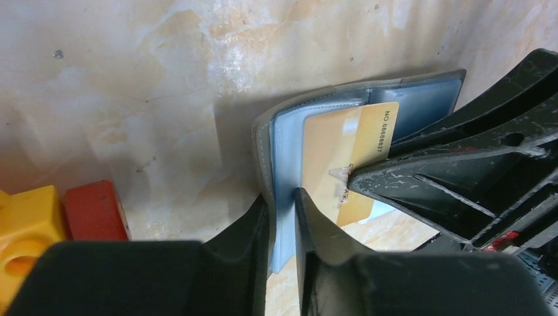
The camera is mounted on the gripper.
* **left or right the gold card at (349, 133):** right
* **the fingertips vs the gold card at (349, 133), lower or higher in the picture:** lower
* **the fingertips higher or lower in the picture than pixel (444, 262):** higher
